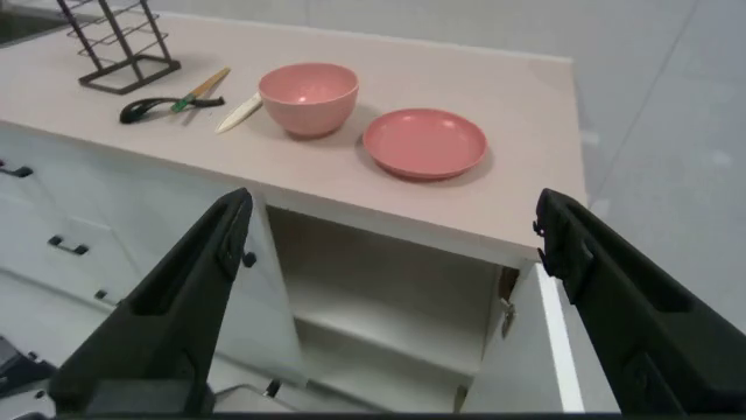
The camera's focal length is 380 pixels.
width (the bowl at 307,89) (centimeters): 12.5
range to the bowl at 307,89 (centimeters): 58.7
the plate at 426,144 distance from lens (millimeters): 543
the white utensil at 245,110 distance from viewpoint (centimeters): 59.9
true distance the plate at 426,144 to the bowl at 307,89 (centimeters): 20.4
